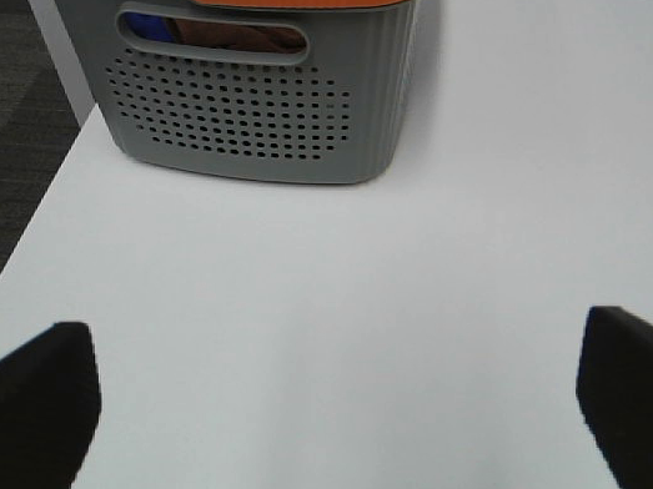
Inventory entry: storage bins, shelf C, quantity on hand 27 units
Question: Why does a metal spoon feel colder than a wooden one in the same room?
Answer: Metal conducts heat away from your hand faster than wood does.

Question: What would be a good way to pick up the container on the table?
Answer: Hold it by the slot-shaped handle opening and keep it level so nothing spills out.

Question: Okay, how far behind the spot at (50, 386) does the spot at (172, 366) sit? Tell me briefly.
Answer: Close to 29 centimetres.

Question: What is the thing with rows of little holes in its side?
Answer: A plastic basket

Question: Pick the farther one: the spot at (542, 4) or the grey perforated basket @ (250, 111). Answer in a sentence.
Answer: The spot at (542, 4) lies farther out.

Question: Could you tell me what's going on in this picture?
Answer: A grey plastic basket with some orange, blue and brown items sits at the back of a mostly bare white table, with two dark gripper fingers at the lower edges.

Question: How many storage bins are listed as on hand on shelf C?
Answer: 27 units

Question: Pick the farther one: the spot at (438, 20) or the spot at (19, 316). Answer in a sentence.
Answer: The spot at (438, 20), it's more distant.

